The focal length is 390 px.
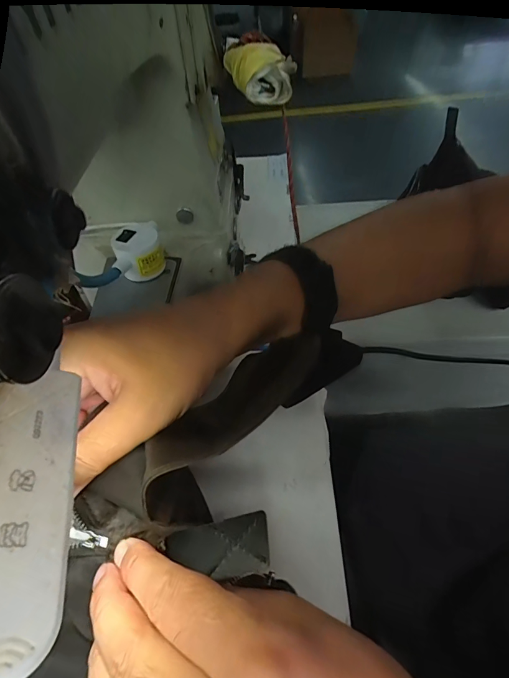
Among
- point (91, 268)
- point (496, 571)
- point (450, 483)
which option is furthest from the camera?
point (450, 483)

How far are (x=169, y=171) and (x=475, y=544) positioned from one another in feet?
1.613

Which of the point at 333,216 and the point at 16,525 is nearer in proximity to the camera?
the point at 16,525

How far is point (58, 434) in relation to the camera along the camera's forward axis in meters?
0.113

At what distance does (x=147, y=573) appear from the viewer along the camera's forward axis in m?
0.155

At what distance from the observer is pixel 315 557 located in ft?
1.008

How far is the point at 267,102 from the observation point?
10.42 inches

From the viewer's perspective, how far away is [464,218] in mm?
287

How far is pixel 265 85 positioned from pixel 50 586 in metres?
0.288

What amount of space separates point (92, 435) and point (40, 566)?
9.7 cm

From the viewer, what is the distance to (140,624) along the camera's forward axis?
0.475 feet

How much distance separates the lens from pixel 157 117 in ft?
0.868

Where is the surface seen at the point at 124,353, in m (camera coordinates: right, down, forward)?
(-0.065, 0.007, 0.191)

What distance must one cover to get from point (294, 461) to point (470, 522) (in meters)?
0.247

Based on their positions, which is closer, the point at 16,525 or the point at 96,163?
the point at 16,525

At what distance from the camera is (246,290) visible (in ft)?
0.744

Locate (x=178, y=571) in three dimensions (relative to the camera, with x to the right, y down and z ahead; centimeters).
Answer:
(-3.0, 9.2, 15.3)

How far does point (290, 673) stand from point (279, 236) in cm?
74.5

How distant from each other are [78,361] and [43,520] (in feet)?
0.327

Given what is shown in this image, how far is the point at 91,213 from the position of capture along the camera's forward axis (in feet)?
1.087

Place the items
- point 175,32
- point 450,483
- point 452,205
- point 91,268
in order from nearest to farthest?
point 175,32 → point 452,205 → point 91,268 → point 450,483

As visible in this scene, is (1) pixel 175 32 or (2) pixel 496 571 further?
(2) pixel 496 571

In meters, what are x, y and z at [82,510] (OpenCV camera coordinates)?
(-0.088, 0.088, 0.198)
